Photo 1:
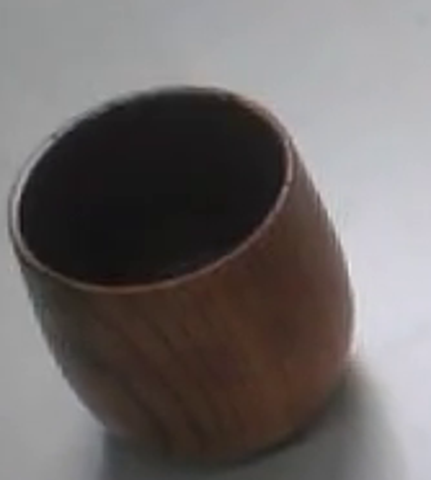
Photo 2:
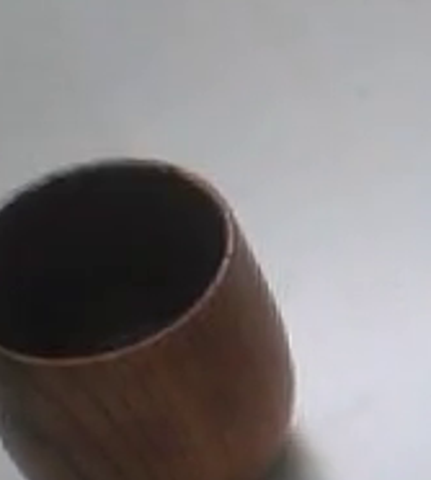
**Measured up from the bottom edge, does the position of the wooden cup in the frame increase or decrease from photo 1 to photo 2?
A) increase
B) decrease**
B

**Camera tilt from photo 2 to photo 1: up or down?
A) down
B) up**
A

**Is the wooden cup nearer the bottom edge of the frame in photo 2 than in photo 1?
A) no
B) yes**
B

